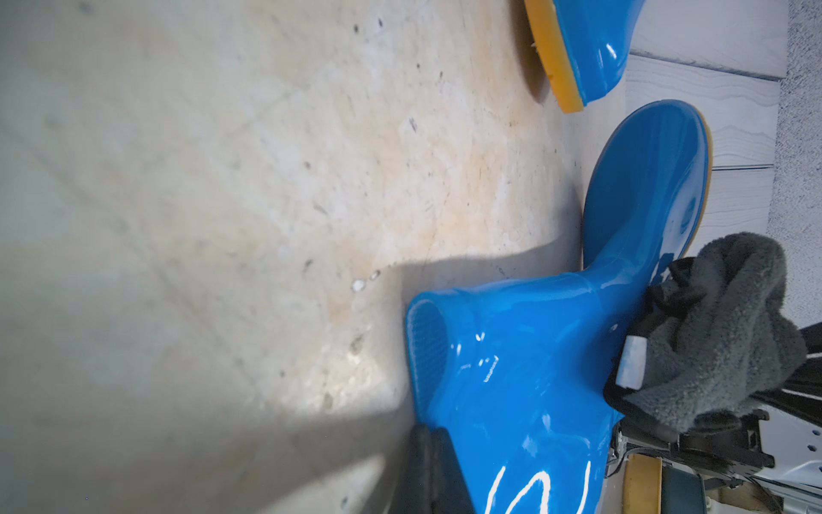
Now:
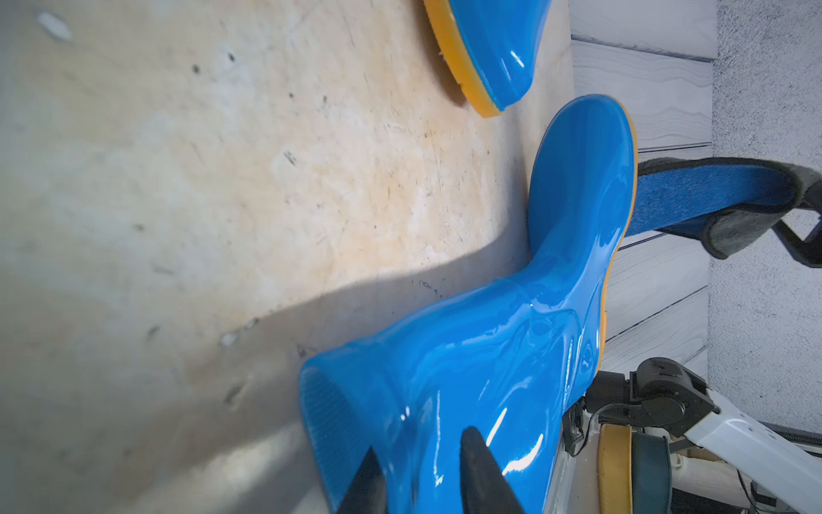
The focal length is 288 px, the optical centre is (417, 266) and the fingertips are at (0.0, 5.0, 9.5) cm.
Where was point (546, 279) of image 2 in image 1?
[615, 279]
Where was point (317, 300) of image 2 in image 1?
[422, 264]
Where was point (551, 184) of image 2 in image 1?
[615, 187]
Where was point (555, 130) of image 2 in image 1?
[623, 134]
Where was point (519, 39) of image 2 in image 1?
[617, 33]
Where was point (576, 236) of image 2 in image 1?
[644, 238]
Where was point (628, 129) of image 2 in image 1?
[704, 134]
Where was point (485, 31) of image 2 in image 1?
[585, 22]
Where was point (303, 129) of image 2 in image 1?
[424, 99]
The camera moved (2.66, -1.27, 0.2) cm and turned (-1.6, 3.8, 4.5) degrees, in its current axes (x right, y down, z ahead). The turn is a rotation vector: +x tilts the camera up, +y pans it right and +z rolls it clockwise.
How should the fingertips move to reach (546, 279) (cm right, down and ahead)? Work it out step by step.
Same point in image 1: (615, 279)
Lens distortion: small
Without the rotation = (615, 279) rotated by (1.6, -3.8, -4.5) degrees = (588, 256)
Parallax in x = 588 - 546 = 42 px
Pixels from centre = 588 - 417 = 171 px
Depth = (focal length * move right - pixels from centre * move ahead) / parallax = (288 * 2.66 - 171 * 0.2) / 42 = (766.08 - 34.2) / 42 = 731.88 / 42 = 17.4 cm
Right of the camera = (x - centre x) * depth / focal length = (546 - 417) * 17.4 / 288 = 7.8 cm
Down from the camera = (y - centre y) * depth / focal length = (279 - 266) * 17.4 / 288 = 0.8 cm
Offset = (right, down, depth) - fingertips = (7.8, 0.8, 17.4) - (0.0, 5.0, 9.5) = (7.8, -4.2, 7.9) cm
Between the fingers? no
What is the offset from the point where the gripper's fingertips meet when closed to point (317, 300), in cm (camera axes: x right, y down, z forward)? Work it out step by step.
Same point in image 1: (422, 264)
Lens distortion: small
Without the rotation = (422, 264) rotated by (1.6, -3.8, -4.5) degrees = (402, 256)
Parallax in x = 402 - 317 = 85 px
Pixels from centre = 402 - 417 = -15 px
Depth = (focal length * move right - pixels from centre * move ahead) / parallax = (288 * 2.66 - (-15) * 0.2) / 85 = (766.08 - (-3)) / 85 = 769.08 / 85 = 9.0 cm
Right of the camera = (x - centre x) * depth / focal length = (317 - 417) * 9.0 / 288 = -3.1 cm
Down from the camera = (y - centre y) * depth / focal length = (300 - 266) * 9.0 / 288 = 1.1 cm
Offset = (right, down, depth) - fingertips = (-3.1, 1.1, 9.0) - (0.0, 5.0, 9.5) = (-3.1, -3.9, -0.5) cm
Between the fingers? no
